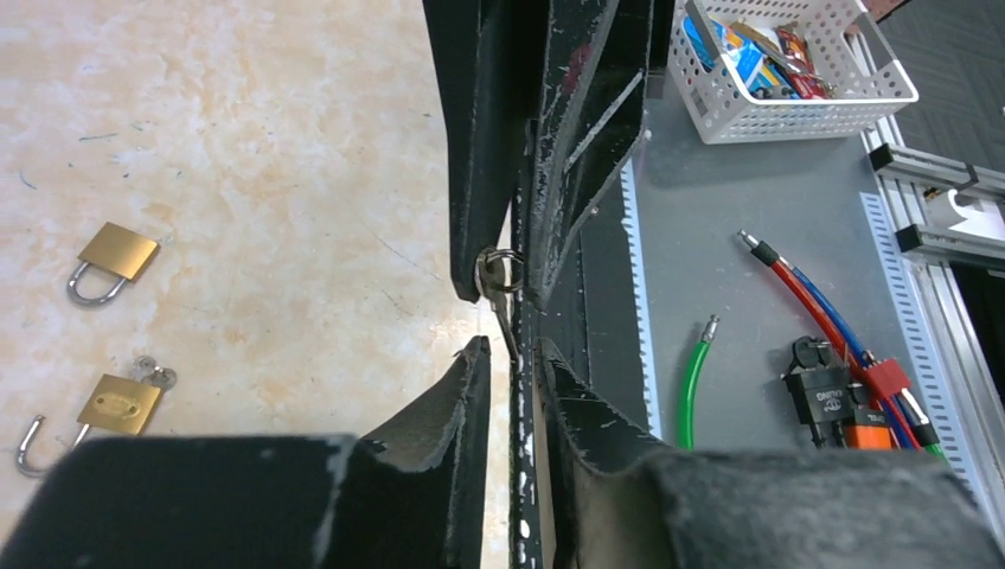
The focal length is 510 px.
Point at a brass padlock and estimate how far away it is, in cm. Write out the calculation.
Pixel: (120, 251)
Opposite edges: (78, 303), (136, 232)
Size in pixels = √((136 - 78)² + (303 - 232)²) = 92 px
Real size ≈ 5.8 cm
Distance from the camera = focal length × real size / size in pixels = 510 × 5.8 / 92 = 32.2 cm
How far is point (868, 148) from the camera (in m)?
0.708
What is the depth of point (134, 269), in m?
0.349
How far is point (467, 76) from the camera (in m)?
0.126
